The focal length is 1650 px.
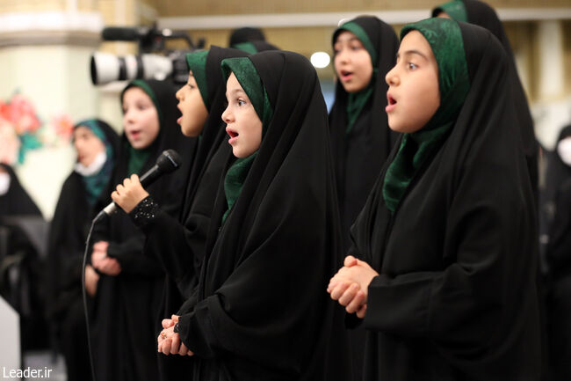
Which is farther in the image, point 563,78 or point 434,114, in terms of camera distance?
point 563,78

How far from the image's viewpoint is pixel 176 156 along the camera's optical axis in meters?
4.75

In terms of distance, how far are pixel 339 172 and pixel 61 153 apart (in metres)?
8.96

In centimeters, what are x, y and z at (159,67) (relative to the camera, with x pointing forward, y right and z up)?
(807, -62, 60)

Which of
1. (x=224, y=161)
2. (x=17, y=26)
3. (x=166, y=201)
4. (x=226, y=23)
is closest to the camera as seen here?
(x=224, y=161)

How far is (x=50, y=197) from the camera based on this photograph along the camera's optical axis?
1463cm

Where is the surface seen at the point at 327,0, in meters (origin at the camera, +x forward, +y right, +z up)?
(20.45, 0.52, 2.36)

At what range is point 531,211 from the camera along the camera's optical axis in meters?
3.29

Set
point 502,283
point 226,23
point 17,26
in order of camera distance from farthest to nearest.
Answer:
point 226,23 > point 17,26 > point 502,283

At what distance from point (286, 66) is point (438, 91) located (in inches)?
31.2

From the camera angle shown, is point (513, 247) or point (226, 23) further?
point (226, 23)

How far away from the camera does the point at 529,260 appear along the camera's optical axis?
323cm

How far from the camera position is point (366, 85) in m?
6.32

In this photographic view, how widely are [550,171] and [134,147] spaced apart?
16.8 feet

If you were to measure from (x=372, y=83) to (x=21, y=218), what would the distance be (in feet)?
16.2

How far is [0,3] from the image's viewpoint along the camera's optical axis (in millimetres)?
14953

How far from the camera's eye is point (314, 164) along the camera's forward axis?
3.95 m

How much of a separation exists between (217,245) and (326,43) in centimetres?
1680

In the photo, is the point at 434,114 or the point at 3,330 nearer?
the point at 434,114

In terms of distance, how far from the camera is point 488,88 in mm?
3309

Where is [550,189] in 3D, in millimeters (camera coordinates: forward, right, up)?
(10750, 1728, 6)

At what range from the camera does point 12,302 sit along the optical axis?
9875 millimetres

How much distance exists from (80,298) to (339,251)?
409cm
